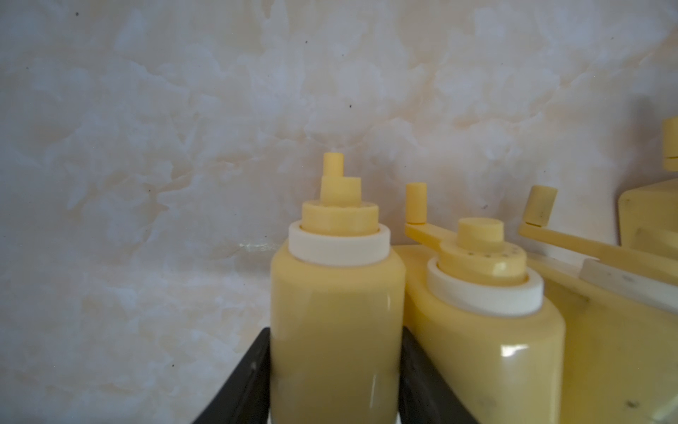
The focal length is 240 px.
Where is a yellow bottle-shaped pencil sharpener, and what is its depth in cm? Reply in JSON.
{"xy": [483, 323], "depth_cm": 6.8}
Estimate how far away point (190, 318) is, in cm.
15.3
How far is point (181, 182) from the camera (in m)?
0.143
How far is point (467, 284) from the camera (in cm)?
7.2
